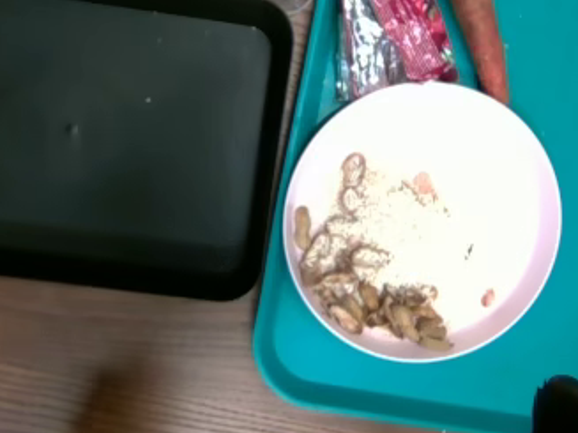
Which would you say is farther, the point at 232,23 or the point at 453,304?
the point at 453,304

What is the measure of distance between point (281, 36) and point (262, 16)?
1.8 centimetres

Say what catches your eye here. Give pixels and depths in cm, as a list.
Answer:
- white plate (421, 221): 39.3 cm
- black tray bin (66, 124): 36.9 cm

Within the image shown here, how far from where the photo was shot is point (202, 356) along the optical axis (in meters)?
0.40

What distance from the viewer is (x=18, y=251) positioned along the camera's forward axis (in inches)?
14.88

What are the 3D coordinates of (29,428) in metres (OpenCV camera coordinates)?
(-0.181, 0.147, 0.394)

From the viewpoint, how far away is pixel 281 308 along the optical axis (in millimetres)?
401

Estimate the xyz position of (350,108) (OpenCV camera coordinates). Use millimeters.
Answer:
(39, -69, 366)

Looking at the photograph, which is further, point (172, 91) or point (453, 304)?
point (453, 304)

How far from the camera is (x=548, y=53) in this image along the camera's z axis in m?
0.40

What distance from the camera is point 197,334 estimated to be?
1.304ft

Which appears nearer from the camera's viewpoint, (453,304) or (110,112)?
(110,112)

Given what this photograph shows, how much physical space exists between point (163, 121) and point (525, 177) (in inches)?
9.67

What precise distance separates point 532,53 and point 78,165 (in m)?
0.32

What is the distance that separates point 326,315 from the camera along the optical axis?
388 mm

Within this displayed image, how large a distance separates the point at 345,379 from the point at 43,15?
32.0 cm

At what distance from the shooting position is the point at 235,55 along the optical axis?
0.37m

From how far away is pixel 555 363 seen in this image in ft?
1.41
